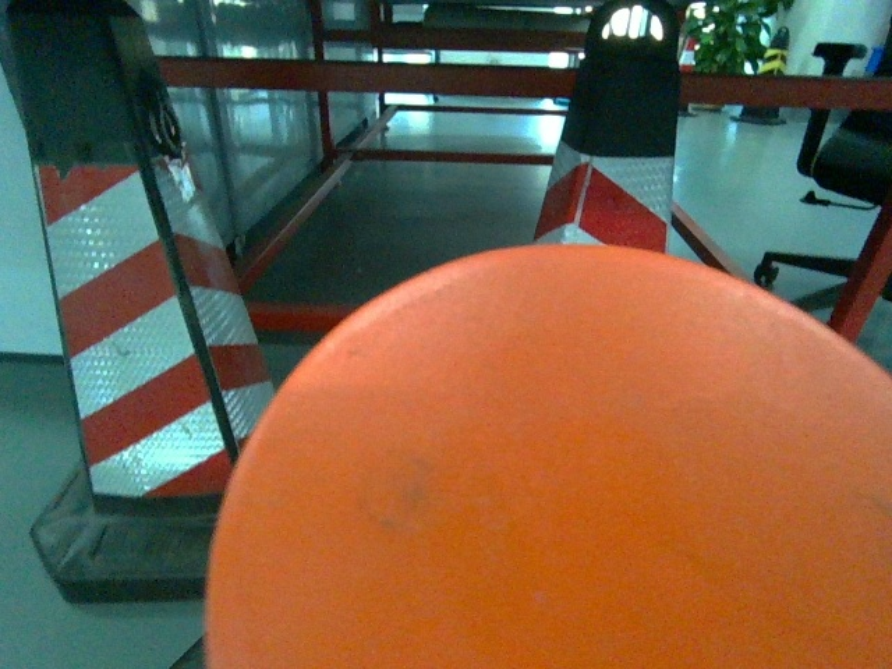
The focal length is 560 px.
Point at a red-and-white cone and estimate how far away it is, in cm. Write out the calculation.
Position in the image: (608, 195)
Opposite edges: (567, 118), (675, 127)
Span in the image = √((675 - 567)² + (127 - 118)²) = 108 px
Real span ≈ 11.5 cm
Distance from the camera = focal length × real span / span in the image = 560 × 11.5 / 108 = 59.6 cm
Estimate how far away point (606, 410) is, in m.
0.077
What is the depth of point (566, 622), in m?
0.066
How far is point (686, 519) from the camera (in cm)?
7.1
